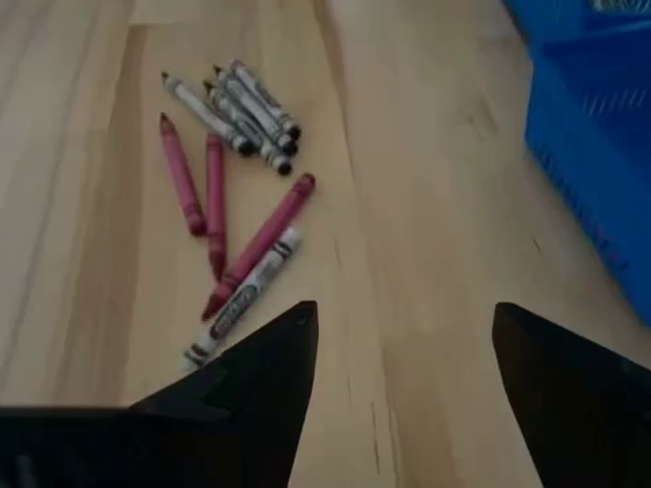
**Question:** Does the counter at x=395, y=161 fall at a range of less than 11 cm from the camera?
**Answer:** No.

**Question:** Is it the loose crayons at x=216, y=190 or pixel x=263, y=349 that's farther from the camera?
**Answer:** The loose crayons at x=216, y=190.

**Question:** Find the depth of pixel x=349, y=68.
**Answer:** Approximately 29.5 cm.

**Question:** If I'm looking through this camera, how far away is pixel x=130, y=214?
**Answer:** Approximately 23.9 cm.

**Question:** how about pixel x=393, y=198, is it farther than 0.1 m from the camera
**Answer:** Yes.

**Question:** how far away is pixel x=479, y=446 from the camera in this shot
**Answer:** Approximately 16.8 cm.

